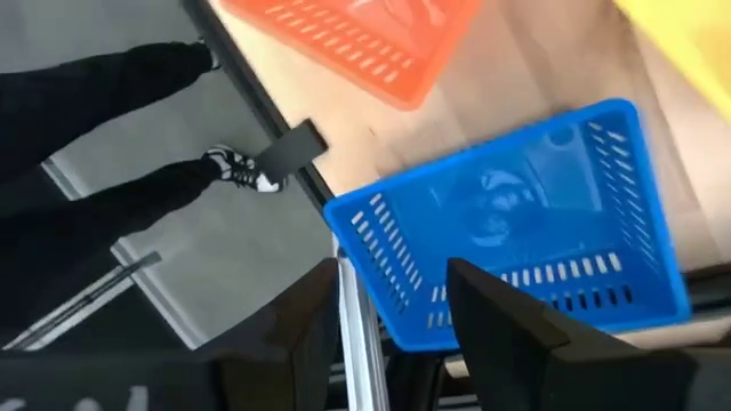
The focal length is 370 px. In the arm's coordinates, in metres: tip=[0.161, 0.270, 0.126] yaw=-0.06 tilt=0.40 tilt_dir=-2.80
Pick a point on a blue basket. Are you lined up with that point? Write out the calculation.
Blue basket: pixel (515, 228)
Spot straight below the gripper: (450, 160)
Error right in the picture ≈ 0.041 m
Error up in the picture ≈ -0.058 m
Picture right, in the arm's axes = (cos(yaw), sin(yaw)) = (cos(-0.06), sin(-0.06)) = (0.998, -0.060)
Picture up, in the arm's axes = (-sin(yaw), cos(yaw)) = (0.060, 0.998)
Move = error right × picture right + error up × picture up = 0.041 × (0.998, -0.060) + (-0.058) × (0.060, 0.998) = (0.037, -0.060) m
Target = tip + move = (0.161, 0.270) + (0.037, -0.060) = (0.198, 0.210) m
Length of the move = √(0.037² + (-0.060)²) = 0.070 m
Lined up (within 0.02 m)? 0.070 ≥ 0.02, so no
